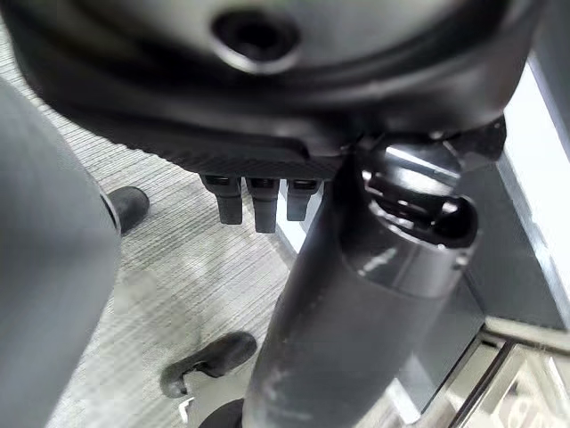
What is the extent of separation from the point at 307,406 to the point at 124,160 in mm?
582

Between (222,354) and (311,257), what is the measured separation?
0.553 m

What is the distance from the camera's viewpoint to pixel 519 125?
19.1 centimetres

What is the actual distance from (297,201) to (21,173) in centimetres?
13.8

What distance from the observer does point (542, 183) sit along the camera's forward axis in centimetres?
20.4

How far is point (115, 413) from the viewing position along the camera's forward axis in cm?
50.4

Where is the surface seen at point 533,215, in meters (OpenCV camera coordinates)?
(0.194, -0.008, 0.221)

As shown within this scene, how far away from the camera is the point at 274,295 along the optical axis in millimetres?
640

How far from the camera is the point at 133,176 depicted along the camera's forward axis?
0.528 metres

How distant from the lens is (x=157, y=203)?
0.544 metres

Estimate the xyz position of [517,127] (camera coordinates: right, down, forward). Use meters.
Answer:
(0.158, -0.070, 0.192)

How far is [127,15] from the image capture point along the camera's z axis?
40 mm

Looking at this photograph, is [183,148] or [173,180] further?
[173,180]

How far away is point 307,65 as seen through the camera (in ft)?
0.153

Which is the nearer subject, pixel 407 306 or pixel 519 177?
pixel 407 306

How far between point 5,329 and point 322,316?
5.96 inches

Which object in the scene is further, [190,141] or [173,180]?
[173,180]

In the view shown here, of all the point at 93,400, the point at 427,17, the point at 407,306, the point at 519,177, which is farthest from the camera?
the point at 93,400

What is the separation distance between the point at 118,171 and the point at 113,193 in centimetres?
4.6

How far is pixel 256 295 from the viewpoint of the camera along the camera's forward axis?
62.3 cm

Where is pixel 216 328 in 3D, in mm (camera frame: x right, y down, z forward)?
(-175, 225, 584)

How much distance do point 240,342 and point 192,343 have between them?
99 millimetres

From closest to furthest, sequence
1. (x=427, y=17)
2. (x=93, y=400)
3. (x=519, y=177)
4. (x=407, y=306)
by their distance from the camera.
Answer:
(x=427, y=17), (x=407, y=306), (x=519, y=177), (x=93, y=400)
